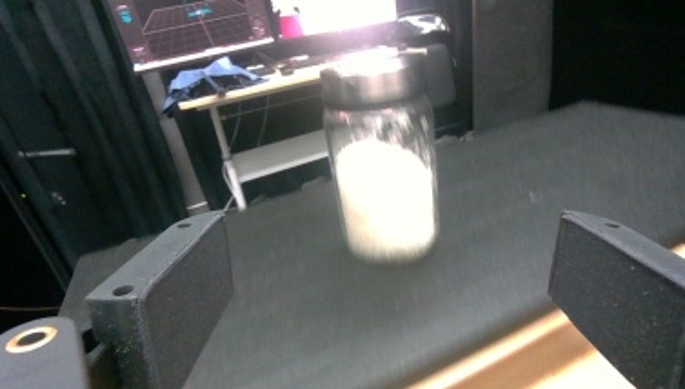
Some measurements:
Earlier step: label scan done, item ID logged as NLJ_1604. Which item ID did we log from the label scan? NLJ_1604
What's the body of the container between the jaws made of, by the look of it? Clear glass, or possibly clear plastic
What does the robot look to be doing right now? It seems to be lining up its open gripper with a jar, maybe to pick it up or after letting it go.
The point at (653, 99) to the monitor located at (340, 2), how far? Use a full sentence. The actual distance between the point at (653, 99) and the monitor located at (340, 2) is close to 1.24 m.
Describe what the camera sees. A gripper's two dark jaws are open toward a clear jar of white contents on a dark surface, with a desk and lit screens in the background.
